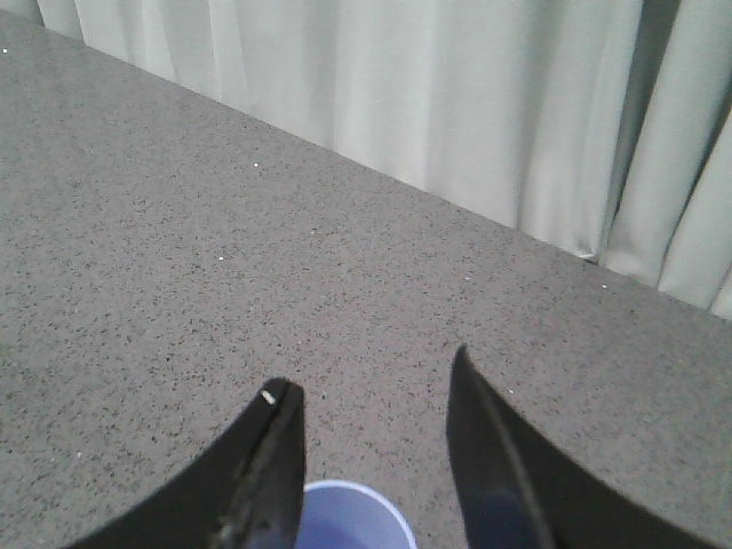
Distance of the point at [637, 426] from the lens (cm)?

43.9 centimetres, roughly.

The point at [474, 428] or the point at [437, 270]: which one is nearer the camera?

The point at [474, 428] is nearer the lens.

Depth estimate for the point at [77, 41], please. Give it in cm.

88.9 centimetres from the camera.

What depth does the camera see the point at [451, 219] at (cm)?

Looks like 62.0 centimetres.

Find the real distance, not the image one, between the point at [451, 219] and the point at [474, 428]. Give it in cm.

~53.9 centimetres

Could you estimate how far the point at [224, 307] is from the camera (cm)?

It's roughly 49.9 centimetres from the lens.

Camera-to-point at [684, 359] range (cm)?

It's 49.3 centimetres away.

